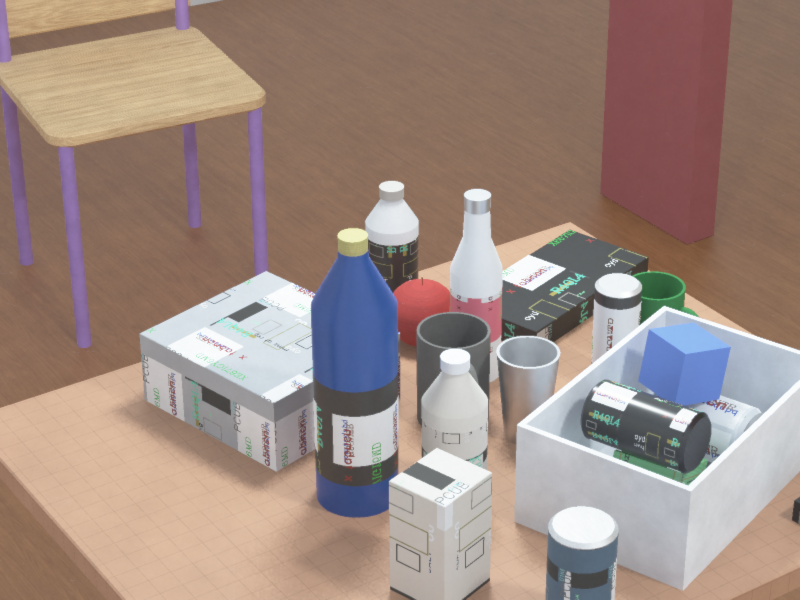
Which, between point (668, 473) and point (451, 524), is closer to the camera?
point (451, 524)

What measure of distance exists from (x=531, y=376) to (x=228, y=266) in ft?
6.954

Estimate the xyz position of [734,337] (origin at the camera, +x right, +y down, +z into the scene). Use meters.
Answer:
(0.366, 0.041, 2.196)

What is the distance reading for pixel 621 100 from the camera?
14.219ft

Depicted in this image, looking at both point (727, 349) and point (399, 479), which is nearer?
point (399, 479)

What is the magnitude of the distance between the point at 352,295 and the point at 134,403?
0.423 metres

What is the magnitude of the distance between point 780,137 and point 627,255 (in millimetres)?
2330

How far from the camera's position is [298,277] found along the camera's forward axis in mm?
4171

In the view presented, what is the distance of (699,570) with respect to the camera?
2.011m

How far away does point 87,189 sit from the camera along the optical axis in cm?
453.6

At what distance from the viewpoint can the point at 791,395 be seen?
81.96 inches

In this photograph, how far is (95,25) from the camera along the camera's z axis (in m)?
5.405

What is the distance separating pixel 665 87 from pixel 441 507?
2.443 meters

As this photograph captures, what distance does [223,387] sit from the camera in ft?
7.166

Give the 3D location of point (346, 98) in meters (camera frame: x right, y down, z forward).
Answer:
(-0.133, -0.500, 4.972)

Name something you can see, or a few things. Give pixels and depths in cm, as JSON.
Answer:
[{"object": "bottle", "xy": [355, 383], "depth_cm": 201.9}]

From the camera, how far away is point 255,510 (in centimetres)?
211.3

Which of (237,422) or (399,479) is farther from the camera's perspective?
(237,422)
